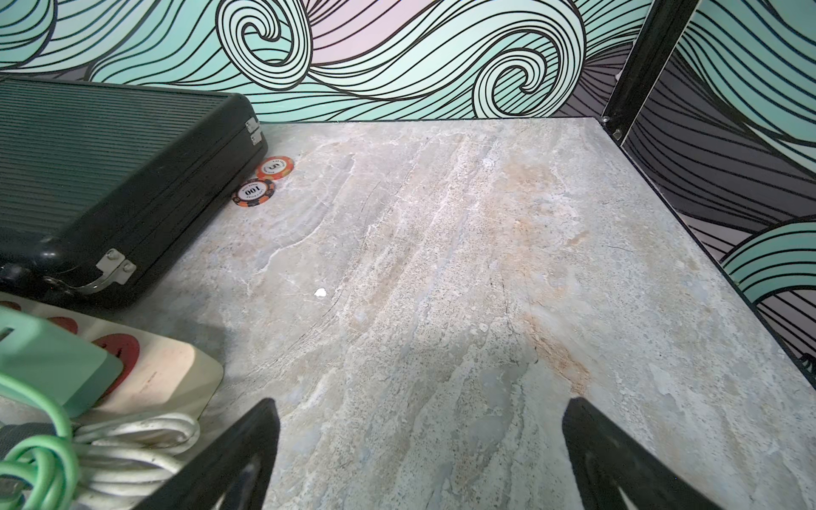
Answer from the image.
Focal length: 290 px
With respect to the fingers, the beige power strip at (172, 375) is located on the left.
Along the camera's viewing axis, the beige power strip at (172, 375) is 6 inches out.
